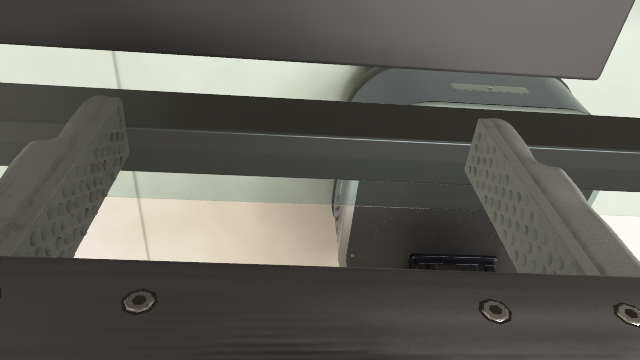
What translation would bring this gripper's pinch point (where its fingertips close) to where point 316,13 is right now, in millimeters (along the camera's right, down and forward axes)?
(4, -42, 9)

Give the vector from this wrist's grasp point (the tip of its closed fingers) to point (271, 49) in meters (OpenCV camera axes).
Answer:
(-0.012, -0.032, 0.016)

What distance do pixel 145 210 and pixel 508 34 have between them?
1.195 meters

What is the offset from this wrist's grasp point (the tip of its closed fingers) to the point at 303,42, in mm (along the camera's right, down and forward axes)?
(0, -34, 15)

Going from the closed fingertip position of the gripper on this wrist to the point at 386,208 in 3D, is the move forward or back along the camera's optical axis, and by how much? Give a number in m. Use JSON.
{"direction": "forward", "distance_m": 0.790}

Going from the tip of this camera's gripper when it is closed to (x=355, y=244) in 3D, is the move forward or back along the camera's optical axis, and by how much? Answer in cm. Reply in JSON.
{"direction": "forward", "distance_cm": 84.4}

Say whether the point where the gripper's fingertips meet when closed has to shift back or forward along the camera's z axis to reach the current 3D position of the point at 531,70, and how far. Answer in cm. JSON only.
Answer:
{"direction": "forward", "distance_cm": 2.5}

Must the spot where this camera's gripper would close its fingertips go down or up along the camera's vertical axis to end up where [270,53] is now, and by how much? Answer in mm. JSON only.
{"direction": "up", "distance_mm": 31}

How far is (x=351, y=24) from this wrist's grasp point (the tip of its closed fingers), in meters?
0.044

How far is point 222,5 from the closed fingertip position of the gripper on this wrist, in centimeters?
5.2

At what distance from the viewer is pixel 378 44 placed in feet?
0.589

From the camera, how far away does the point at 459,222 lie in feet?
3.225

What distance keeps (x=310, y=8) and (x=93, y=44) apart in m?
0.076

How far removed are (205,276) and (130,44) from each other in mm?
128

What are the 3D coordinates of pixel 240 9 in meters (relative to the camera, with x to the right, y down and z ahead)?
(-0.027, -0.057, 0.170)

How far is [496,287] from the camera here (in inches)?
3.06

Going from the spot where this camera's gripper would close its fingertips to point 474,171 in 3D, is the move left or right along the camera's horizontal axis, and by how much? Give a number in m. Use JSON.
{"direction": "right", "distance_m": 0.055}

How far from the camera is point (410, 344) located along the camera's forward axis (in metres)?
0.067

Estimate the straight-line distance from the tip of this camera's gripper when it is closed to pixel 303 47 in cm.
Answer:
3.6

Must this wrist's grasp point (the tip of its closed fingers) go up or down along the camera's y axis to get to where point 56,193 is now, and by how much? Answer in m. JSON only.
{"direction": "down", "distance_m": 0.017}
